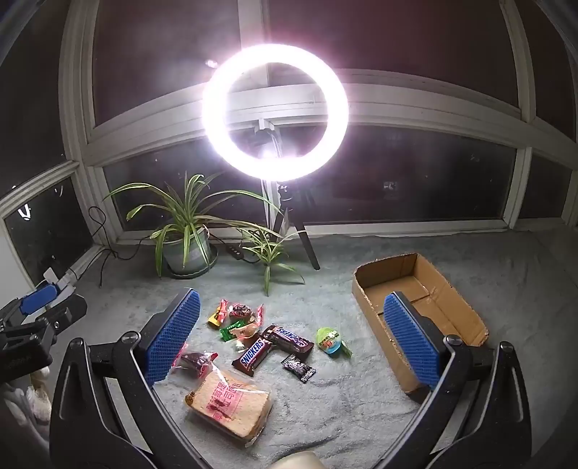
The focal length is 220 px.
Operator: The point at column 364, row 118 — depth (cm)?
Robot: Roughly 45.6 cm
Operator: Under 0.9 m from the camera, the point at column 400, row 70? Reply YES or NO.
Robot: YES
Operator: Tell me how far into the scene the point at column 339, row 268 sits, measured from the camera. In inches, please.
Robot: Roughly 20.2 in
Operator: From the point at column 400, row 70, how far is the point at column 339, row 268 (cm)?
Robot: Roughly 53.9 cm
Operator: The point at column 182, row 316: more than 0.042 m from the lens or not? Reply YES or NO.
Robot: YES
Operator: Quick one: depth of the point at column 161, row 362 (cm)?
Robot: Roughly 6.7 cm
